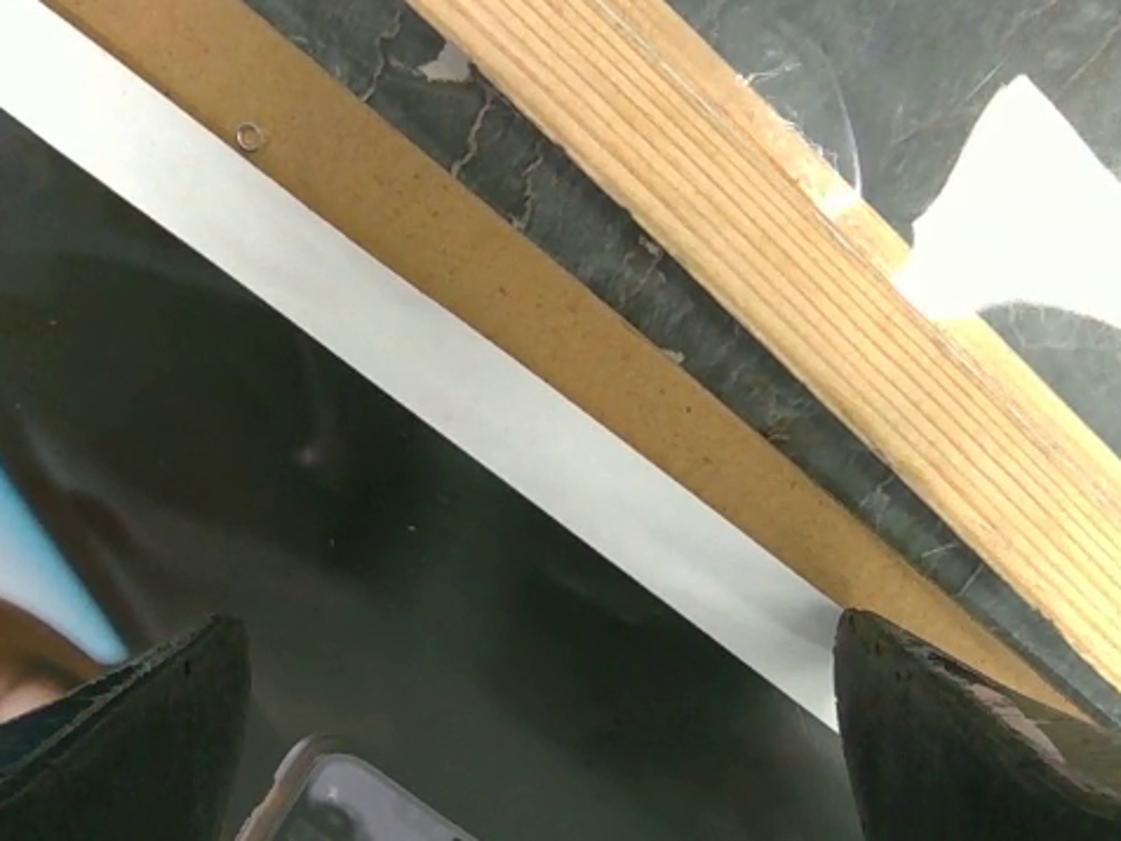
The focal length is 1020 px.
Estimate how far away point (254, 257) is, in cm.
14.9
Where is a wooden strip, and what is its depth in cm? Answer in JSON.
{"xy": [558, 19], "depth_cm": 11.6}
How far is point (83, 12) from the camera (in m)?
0.144
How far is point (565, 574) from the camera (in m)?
0.158
